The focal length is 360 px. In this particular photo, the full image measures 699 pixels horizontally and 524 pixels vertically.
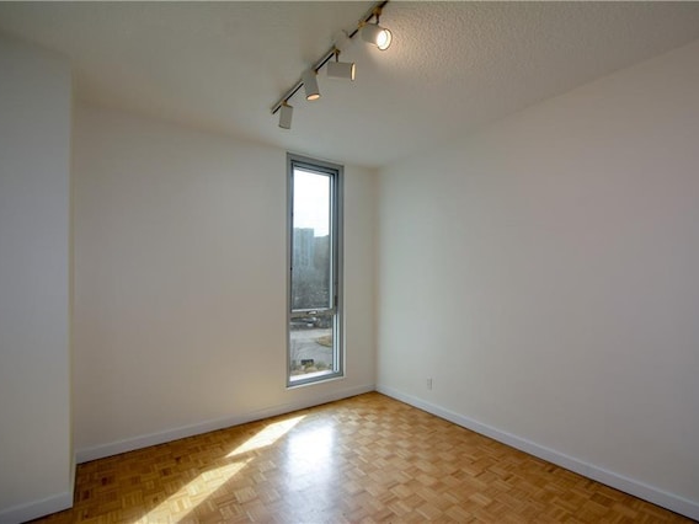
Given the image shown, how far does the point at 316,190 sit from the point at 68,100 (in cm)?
240

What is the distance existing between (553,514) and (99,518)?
269cm

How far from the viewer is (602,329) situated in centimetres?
244

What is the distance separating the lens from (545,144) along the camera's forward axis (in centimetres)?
277

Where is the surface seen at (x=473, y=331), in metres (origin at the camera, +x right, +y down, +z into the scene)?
(1.17, 0.66, 3.33)

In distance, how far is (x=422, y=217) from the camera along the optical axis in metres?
3.90

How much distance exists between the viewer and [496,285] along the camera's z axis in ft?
10.3

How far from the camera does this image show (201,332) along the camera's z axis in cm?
332

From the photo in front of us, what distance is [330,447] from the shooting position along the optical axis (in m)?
2.98

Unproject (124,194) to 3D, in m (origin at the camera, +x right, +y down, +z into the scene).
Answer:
(-1.86, -0.56, 3.00)

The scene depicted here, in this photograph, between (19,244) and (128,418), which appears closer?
(19,244)

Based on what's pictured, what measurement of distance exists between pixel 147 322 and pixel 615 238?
12.0 ft

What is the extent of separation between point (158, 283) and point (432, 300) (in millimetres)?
2630

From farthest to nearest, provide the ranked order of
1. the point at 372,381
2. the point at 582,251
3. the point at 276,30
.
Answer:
the point at 372,381
the point at 582,251
the point at 276,30

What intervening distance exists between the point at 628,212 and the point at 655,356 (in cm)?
93

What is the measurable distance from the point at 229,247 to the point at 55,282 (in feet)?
4.81

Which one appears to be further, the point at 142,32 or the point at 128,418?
the point at 128,418

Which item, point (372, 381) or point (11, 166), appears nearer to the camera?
point (11, 166)

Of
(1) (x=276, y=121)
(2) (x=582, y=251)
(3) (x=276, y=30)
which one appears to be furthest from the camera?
(1) (x=276, y=121)

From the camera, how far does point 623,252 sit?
7.66ft

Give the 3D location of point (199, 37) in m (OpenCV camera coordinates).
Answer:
(-0.85, -1.27, 2.05)

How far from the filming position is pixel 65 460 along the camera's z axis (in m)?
2.19

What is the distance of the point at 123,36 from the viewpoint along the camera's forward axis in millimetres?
2059
